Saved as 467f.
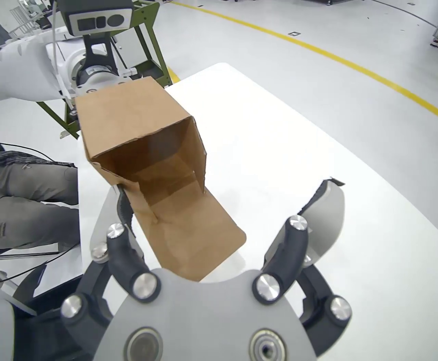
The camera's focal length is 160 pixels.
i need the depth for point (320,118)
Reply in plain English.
Roughly 114.2 cm from the viewpoint.
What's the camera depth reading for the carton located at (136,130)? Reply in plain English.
12.5 cm.
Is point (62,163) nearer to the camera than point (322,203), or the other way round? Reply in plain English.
Point (322,203), by the look of it.
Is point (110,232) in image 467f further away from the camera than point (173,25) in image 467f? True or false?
false
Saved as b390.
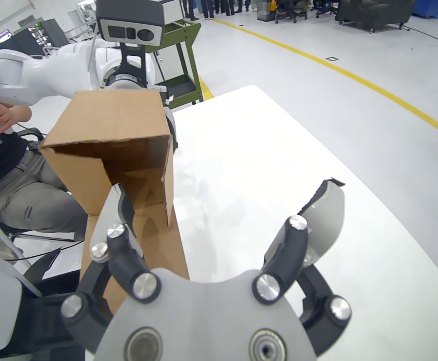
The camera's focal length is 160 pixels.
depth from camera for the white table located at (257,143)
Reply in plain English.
I'd say 43.8 cm.
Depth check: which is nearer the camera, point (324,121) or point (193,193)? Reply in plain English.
It looks like point (193,193) is nearer.
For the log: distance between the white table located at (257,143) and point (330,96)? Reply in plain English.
Roughly 149.3 cm in a straight line.
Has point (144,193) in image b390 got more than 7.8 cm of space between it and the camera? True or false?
true
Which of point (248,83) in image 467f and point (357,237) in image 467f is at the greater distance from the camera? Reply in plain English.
Point (248,83) in image 467f is more distant.
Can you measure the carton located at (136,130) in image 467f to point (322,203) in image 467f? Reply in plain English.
I'd say 13.2 cm.
